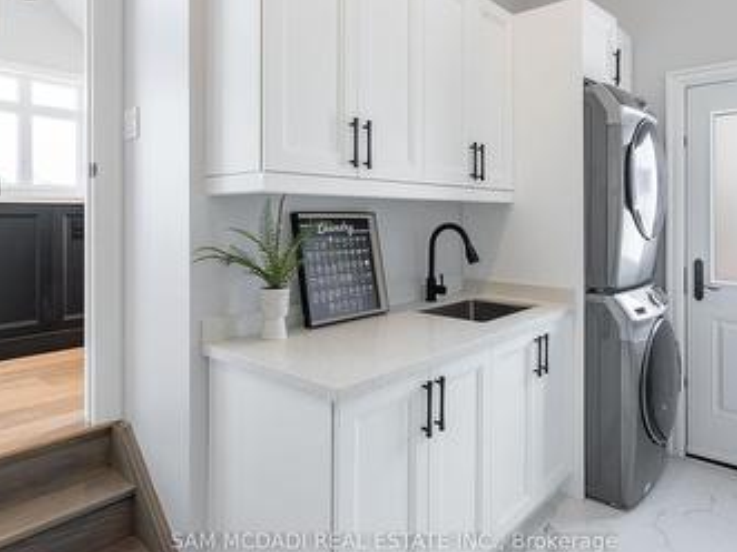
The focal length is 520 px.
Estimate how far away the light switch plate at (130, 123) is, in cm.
200.8
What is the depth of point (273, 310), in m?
1.785
